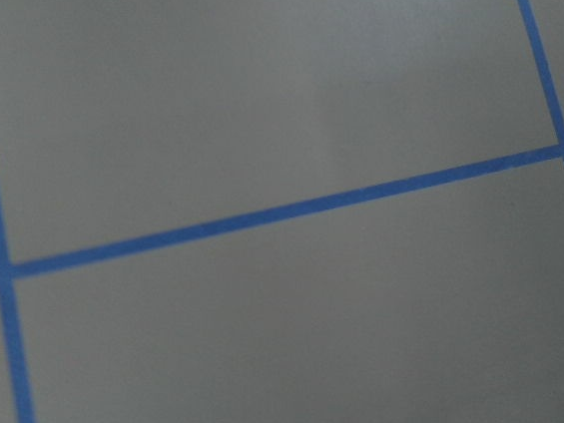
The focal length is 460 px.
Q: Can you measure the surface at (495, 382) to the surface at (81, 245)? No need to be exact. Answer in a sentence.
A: The distance of the surface at (495, 382) from the surface at (81, 245) is about 12 inches.
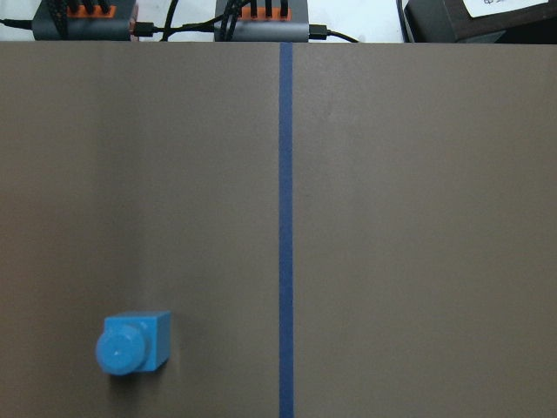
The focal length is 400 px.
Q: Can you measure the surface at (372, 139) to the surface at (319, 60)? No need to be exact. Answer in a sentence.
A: The distance of the surface at (372, 139) from the surface at (319, 60) is about 3 inches.
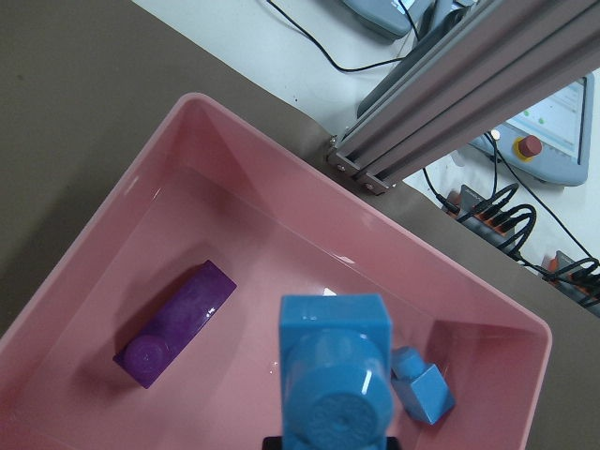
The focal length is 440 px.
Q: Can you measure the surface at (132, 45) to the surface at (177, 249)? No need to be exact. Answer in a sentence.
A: The distance of the surface at (132, 45) from the surface at (177, 249) is about 7 inches.
